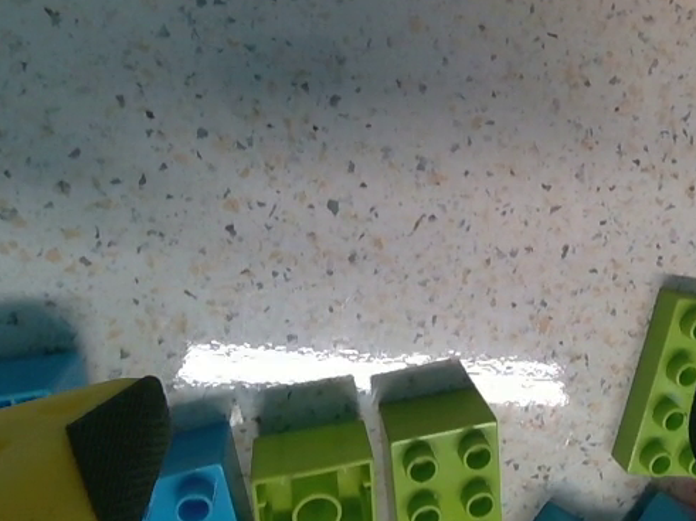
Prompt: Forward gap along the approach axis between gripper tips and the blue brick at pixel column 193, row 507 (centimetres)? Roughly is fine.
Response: About 2 centimetres.

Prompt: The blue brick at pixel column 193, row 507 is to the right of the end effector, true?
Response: No.

